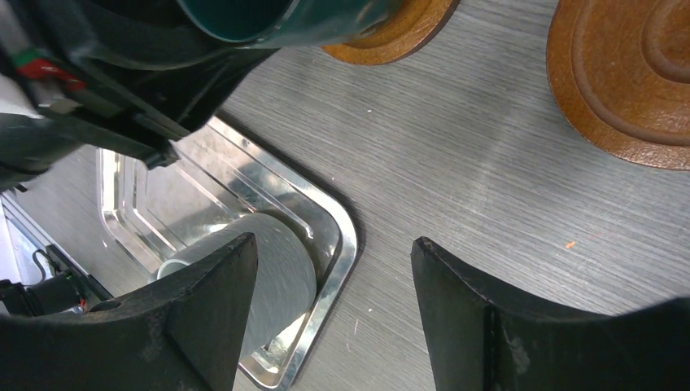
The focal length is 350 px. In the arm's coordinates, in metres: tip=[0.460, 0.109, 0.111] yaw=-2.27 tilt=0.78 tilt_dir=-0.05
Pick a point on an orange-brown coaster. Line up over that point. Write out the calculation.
Orange-brown coaster: pixel (391, 32)
Going straight down, the gripper lands at: (411, 191)
Offset right in the picture ≈ -0.012 m
Offset up in the picture ≈ 0.094 m
Picture right, in the arm's axes = (cos(yaw), sin(yaw)) = (cos(-2.27), sin(-2.27)) = (-0.644, -0.765)
Picture up, in the arm's axes = (-sin(yaw), cos(yaw)) = (0.765, -0.644)
Move = offset right × picture right + offset up × picture up = -0.012 × (-0.644, -0.765) + 0.094 × (0.765, -0.644) = (0.080, -0.051) m
New position = tip + move = (0.460, 0.109) + (0.080, -0.051) = (0.540, 0.058) m
Distance to move = √(0.080² + (-0.051)²) = 0.095 m
Lined up to begin with (within 0.02 m)? 0.095 ≥ 0.02, so no
